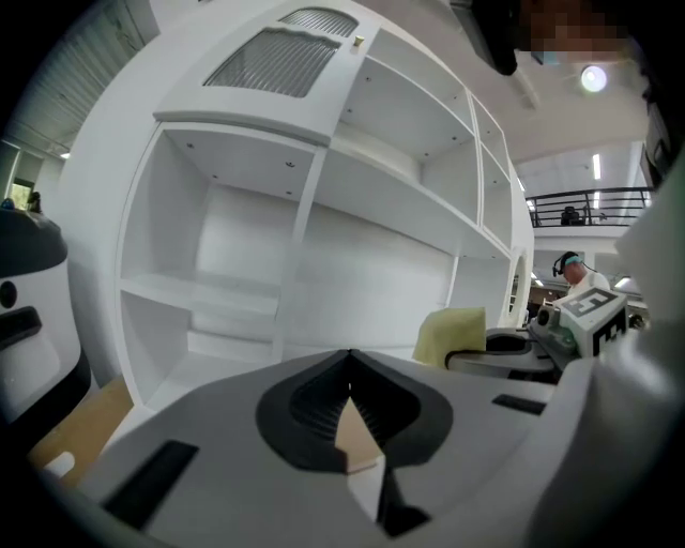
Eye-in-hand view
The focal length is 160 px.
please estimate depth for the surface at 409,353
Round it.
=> Maybe 63 cm.
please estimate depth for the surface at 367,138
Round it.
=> Maybe 47 cm.
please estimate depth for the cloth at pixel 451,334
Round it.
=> Maybe 13 cm.
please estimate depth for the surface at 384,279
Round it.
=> Maybe 58 cm.
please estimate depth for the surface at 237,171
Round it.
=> Maybe 27 cm.
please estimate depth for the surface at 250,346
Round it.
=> Maybe 41 cm.
